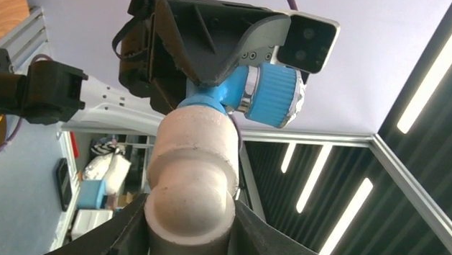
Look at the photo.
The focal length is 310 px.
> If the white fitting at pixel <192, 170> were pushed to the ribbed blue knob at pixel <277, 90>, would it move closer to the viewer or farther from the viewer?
Farther
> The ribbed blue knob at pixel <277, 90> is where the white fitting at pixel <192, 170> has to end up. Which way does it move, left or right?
Right
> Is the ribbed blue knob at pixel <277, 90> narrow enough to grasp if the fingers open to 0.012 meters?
No
